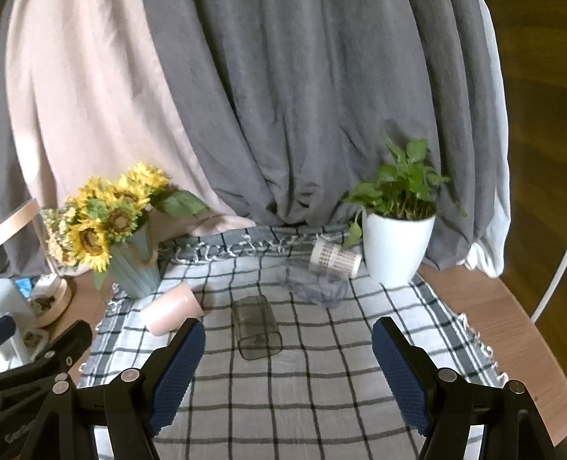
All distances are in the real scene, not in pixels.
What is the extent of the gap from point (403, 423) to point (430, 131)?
487 mm

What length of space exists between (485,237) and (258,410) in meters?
0.576

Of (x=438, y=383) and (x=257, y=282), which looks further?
(x=257, y=282)

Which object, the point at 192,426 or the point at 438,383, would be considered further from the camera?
the point at 192,426

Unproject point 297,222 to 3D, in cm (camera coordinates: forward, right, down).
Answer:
(64.9, 3.4, -1.9)

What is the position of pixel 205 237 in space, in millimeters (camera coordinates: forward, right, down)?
(644, -194, 18)

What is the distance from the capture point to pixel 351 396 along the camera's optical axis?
0.304 metres

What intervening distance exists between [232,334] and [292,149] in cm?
38.3

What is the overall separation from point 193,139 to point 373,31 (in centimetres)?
45.3

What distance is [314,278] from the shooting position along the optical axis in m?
0.490

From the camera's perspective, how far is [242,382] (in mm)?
341

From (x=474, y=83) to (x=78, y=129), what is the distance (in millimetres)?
807

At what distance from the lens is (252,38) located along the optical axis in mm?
404

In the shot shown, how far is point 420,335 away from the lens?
373 mm

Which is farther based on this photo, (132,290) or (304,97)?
(132,290)

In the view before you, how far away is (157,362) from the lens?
77 millimetres

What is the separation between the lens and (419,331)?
37.9cm

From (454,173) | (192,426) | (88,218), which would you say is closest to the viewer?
(192,426)

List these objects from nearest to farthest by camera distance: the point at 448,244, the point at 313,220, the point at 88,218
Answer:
1. the point at 88,218
2. the point at 448,244
3. the point at 313,220

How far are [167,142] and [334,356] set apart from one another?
537 mm

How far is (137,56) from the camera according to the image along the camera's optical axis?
1.425 feet

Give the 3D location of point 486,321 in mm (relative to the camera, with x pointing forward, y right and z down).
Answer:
(368, 380, 162)

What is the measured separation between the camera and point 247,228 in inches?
25.54
